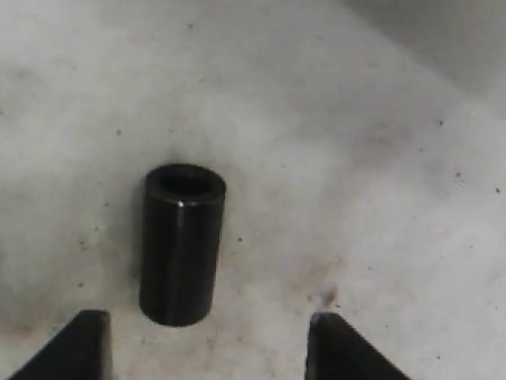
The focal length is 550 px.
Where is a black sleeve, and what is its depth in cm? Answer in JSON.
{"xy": [181, 243], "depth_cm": 11.9}
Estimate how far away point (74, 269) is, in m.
0.14
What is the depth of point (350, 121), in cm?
14.0
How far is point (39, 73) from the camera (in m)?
0.11
